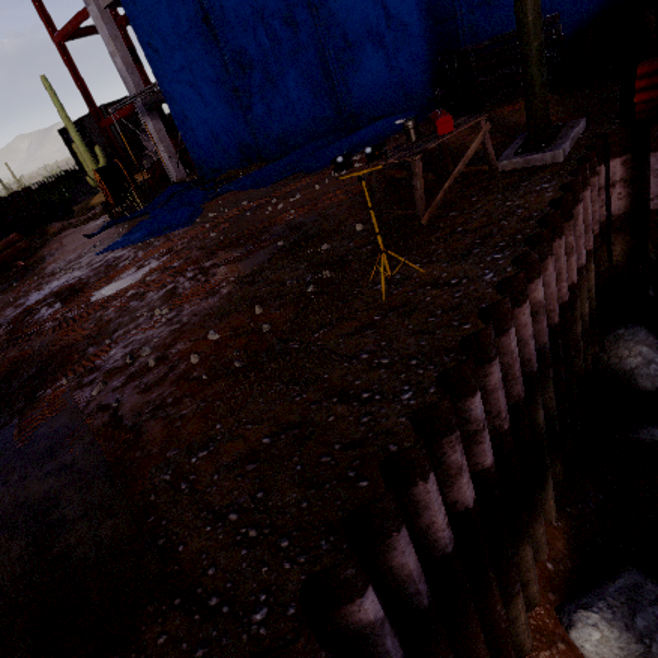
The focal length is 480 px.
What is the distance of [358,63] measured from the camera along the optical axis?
15.3 m

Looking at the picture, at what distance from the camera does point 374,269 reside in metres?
5.86

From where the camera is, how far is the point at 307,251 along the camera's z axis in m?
7.81

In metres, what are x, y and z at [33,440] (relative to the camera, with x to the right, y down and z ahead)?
(-3.49, 1.32, 5.33)

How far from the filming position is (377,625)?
3.01 meters

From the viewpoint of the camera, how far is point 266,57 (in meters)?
16.8

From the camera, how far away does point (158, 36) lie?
18.5 m

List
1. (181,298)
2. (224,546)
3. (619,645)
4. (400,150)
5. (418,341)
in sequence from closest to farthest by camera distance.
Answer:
(224,546) → (418,341) → (619,645) → (400,150) → (181,298)

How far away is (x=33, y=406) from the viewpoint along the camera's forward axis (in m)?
6.31

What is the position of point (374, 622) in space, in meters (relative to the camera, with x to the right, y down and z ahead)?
(0.30, 1.91, 2.98)

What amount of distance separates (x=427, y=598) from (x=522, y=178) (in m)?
6.13

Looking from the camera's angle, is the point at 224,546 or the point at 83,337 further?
the point at 83,337

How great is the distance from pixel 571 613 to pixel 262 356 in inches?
195

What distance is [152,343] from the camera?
682 centimetres

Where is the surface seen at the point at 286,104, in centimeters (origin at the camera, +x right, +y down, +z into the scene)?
(-154, -763, 1731)

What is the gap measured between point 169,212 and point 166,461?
13.9 meters

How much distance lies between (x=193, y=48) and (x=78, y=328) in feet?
44.4

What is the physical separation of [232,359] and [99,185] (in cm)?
2027

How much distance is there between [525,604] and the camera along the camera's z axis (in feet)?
20.4

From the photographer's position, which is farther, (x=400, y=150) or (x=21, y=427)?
(x=400, y=150)

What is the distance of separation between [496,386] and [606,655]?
12.8 feet

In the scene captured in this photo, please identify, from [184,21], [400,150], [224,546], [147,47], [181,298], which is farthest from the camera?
[147,47]

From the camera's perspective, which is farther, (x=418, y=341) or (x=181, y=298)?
(x=181, y=298)
